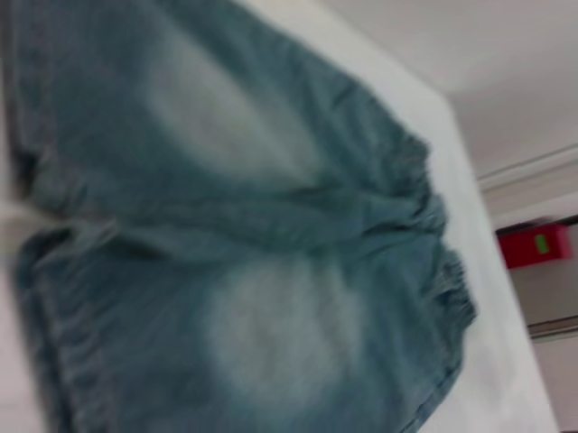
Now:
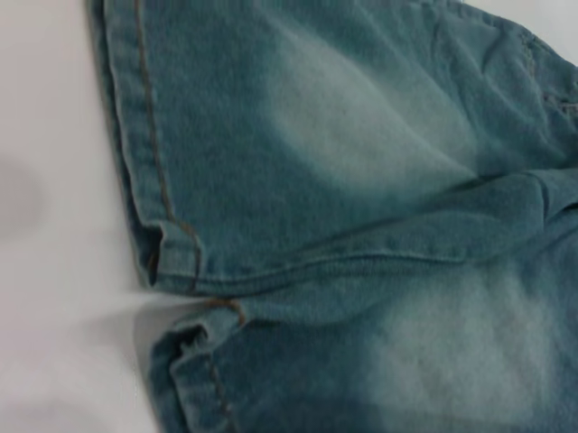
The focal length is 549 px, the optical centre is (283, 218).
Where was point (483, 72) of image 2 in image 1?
[332, 112]
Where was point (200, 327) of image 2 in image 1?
[68, 231]
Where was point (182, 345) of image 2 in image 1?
[49, 244]
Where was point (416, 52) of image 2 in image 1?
[279, 82]
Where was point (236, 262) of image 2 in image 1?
[104, 198]
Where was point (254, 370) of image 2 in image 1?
[109, 288]
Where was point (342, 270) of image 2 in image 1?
[197, 218]
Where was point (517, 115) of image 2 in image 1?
[355, 151]
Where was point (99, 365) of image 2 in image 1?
out of view
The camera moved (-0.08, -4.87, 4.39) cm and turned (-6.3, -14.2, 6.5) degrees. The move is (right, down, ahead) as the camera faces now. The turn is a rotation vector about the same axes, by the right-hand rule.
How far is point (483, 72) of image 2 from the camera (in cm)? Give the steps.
Same point in image 1: (332, 112)
Lens distortion: small
Corrected for the turn = (332, 112) rotated by (6.3, 14.2, -6.5) degrees = (461, 27)
Shift in y = 27 - 72 = -45 px
Pixels from centre = 27 - 218 = -191 px
Depth = (focal length · move down - pixels from centre · move ahead) / shift = (549 · (-4.87) - (-191) · 4.39) / (-45) = (-2673.63 - (-838.49)) / (-45) = -1835.14 / (-45) = 40.8 cm
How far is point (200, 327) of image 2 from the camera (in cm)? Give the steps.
Same point in image 1: (68, 231)
Lens distortion: small
Corrected for the turn = (68, 231) rotated by (6.3, 14.2, -6.5) degrees = (213, 187)
Shift in y = 187 - 327 = -140 px
Pixels from centre = 187 - 218 = -31 px
Depth = (focal length · move down - pixels from centre · move ahead) / shift = (549 · (-4.87) - (-31) · 4.39) / (-140) = (-2673.63 - (-136.09)) / (-140) = -2537.54 / (-140) = 18.1 cm
